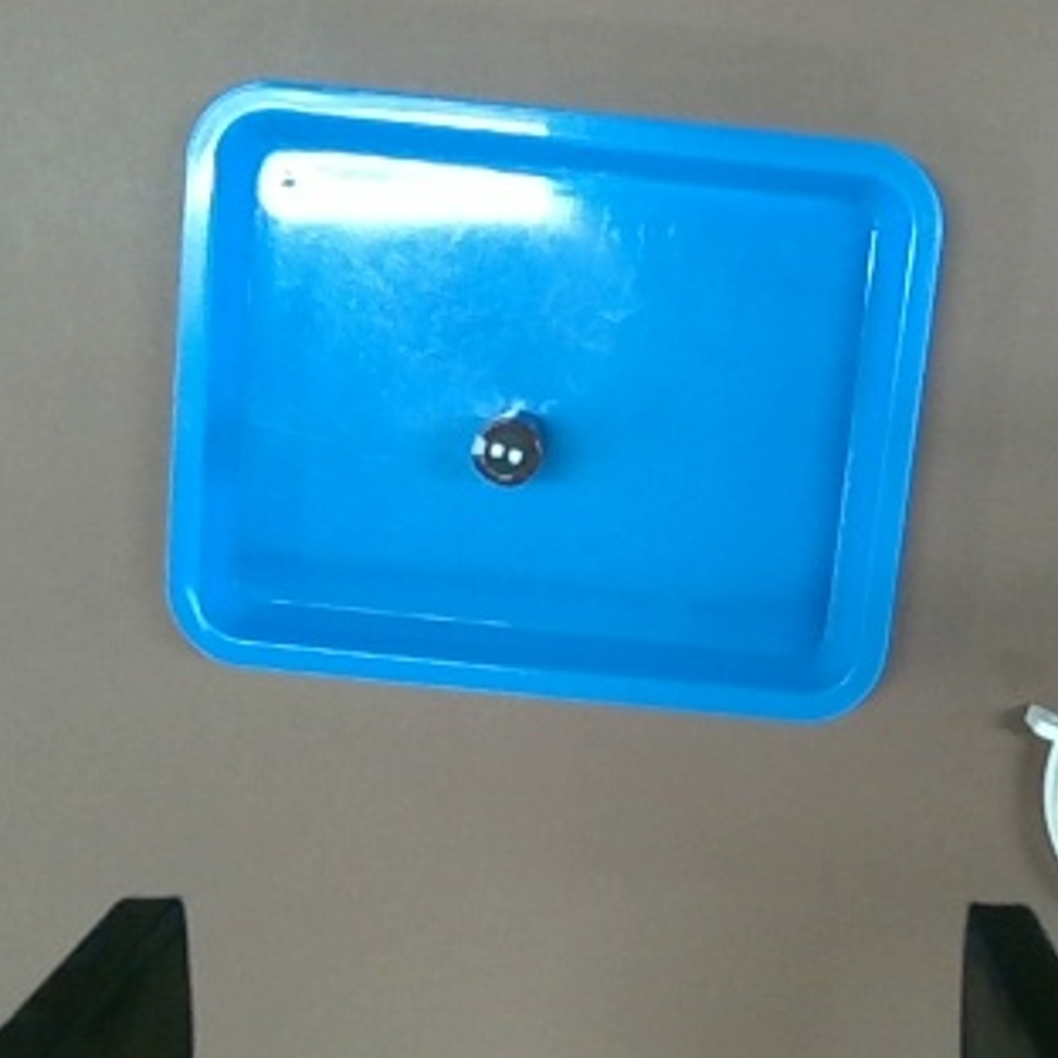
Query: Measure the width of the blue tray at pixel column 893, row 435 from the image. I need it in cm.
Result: 33.3 cm.
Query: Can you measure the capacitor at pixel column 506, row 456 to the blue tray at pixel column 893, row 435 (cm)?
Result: 17.3 cm.
